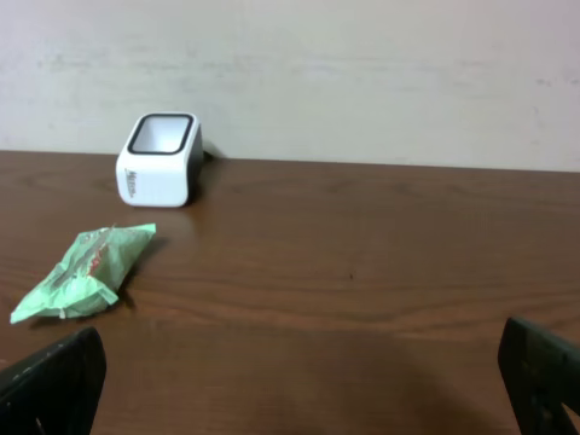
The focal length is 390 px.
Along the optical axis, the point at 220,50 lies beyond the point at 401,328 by 22.0 cm.
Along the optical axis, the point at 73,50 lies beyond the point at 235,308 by 22.0 cm.
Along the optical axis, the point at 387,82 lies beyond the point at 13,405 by 47.2 cm.
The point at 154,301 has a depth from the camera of 35.6 cm.
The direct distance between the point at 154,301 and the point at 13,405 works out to 30.3 cm.
